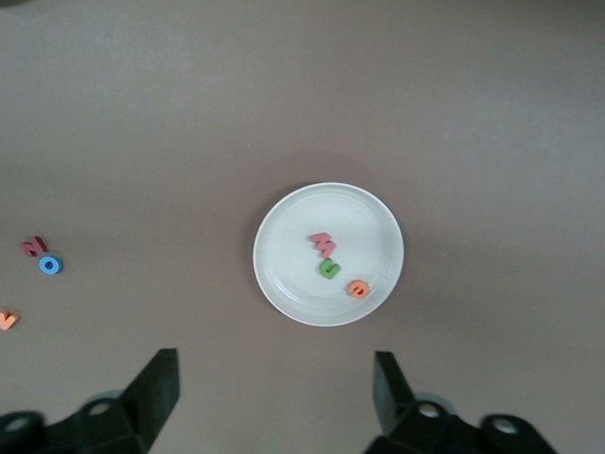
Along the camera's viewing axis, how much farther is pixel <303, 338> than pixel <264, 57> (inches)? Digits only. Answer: 3.6
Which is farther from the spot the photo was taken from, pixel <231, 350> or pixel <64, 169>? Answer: pixel <231, 350>
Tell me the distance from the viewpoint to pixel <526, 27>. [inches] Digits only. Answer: 17.9
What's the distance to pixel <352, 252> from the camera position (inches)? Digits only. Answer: 20.0
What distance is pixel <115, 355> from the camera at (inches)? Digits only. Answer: 21.1
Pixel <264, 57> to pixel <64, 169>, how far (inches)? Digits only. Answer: 11.4
